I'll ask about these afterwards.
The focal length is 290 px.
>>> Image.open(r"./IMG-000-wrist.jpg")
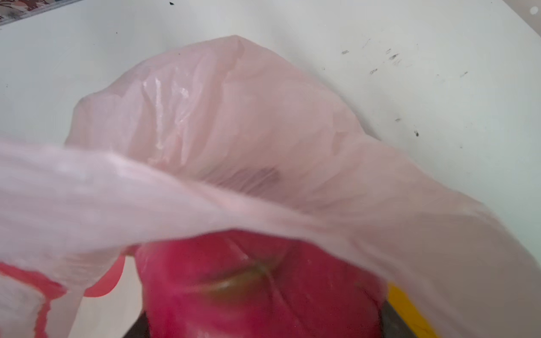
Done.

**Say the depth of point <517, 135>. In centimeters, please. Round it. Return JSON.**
{"result_cm": 33}

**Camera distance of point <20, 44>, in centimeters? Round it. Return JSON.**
{"result_cm": 30}

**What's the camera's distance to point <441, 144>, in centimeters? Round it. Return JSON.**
{"result_cm": 32}

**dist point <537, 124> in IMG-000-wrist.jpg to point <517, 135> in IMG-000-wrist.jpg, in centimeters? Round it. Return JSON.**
{"result_cm": 4}

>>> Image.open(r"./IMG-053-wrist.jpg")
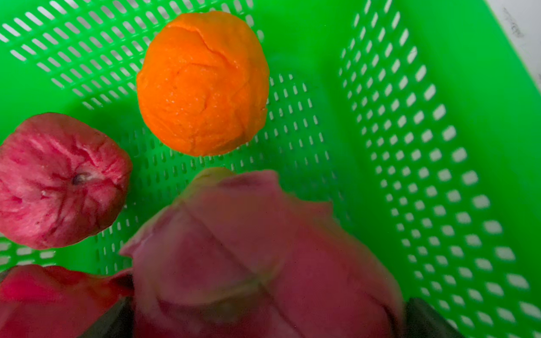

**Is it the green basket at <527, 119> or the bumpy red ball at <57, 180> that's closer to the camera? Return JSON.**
{"result": "green basket"}

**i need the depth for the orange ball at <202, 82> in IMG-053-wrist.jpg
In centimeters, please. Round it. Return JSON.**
{"result_cm": 13}

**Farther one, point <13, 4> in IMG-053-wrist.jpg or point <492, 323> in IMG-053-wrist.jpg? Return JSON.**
{"result": "point <13, 4> in IMG-053-wrist.jpg"}

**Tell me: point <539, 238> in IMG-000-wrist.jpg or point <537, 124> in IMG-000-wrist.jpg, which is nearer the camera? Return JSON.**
{"result": "point <539, 238> in IMG-000-wrist.jpg"}

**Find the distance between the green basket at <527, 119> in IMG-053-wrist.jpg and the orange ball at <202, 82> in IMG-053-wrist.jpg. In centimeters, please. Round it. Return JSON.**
{"result_cm": 11}

